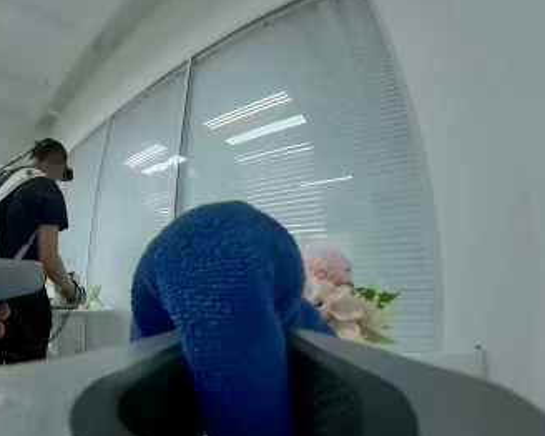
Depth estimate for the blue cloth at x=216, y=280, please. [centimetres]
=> 7.8 centimetres
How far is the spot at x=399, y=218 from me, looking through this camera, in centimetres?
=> 73.4 centimetres
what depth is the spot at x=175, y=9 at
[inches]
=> 63.6 inches
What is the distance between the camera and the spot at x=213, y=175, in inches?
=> 44.4 inches
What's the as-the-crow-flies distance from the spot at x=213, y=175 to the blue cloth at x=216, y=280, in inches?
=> 43.4 inches
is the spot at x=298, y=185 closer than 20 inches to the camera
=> no
